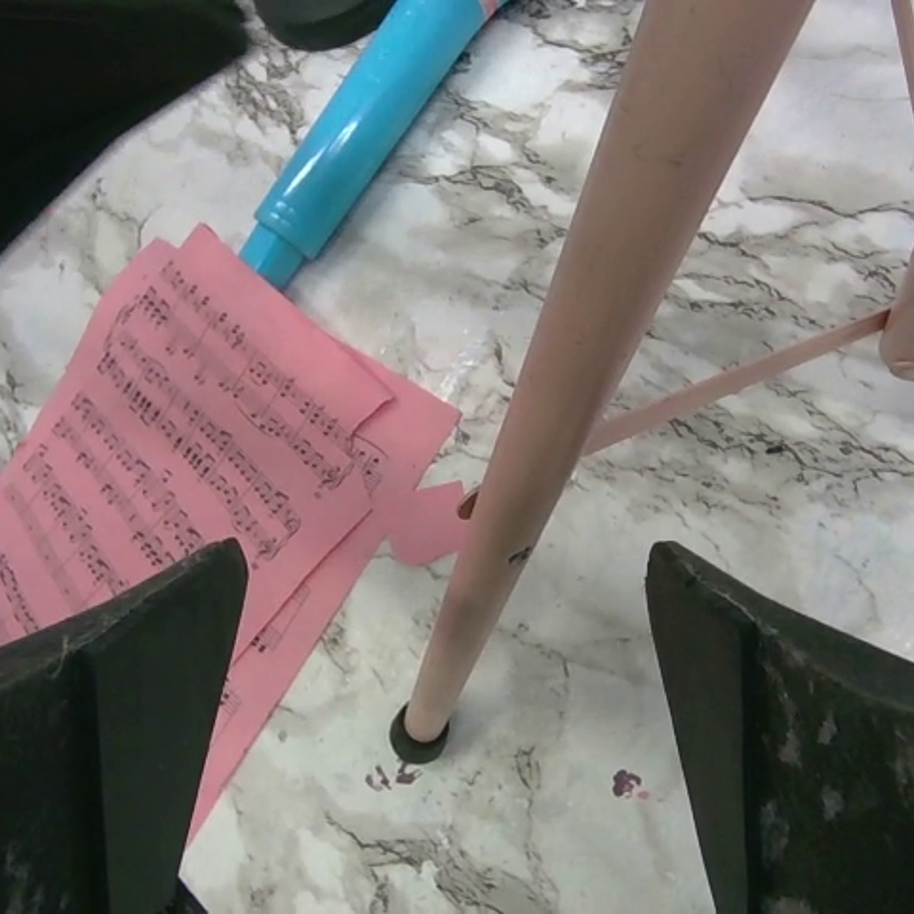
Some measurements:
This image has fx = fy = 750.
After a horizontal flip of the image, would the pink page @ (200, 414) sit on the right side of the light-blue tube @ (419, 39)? yes
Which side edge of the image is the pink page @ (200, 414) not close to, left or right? right
